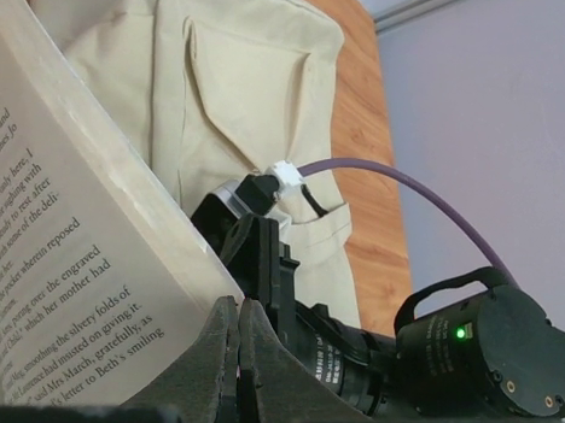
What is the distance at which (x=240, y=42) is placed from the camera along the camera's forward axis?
1.243 feet

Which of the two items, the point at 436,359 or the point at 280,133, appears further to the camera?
the point at 280,133

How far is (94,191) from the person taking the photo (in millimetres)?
146

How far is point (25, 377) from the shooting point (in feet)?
0.55

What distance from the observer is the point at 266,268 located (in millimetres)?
235

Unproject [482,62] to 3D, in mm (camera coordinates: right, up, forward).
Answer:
(337, 253, 929)

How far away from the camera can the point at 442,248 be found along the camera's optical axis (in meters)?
0.90

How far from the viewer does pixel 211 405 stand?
72 millimetres

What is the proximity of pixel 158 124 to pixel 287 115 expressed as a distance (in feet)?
0.59

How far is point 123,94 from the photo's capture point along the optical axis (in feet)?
0.91

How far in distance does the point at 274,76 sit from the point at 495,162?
1.886ft

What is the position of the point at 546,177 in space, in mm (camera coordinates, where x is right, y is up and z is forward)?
(409, 51, 848)

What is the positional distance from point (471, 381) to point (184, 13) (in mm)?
241

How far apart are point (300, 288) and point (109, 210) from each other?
28.1 cm

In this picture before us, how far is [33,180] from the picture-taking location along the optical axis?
158 mm

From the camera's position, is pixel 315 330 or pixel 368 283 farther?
pixel 368 283

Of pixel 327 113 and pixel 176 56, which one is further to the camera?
pixel 327 113

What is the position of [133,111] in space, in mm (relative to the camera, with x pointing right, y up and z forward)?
(-82, 54, 282)

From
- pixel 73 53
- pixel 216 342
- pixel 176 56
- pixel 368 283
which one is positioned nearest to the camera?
pixel 216 342

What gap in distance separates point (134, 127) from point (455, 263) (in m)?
0.72

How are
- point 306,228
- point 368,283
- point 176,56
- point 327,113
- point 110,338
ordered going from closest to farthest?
point 110,338
point 176,56
point 306,228
point 327,113
point 368,283

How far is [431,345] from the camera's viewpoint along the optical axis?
240mm

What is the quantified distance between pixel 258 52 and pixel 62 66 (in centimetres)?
27.0
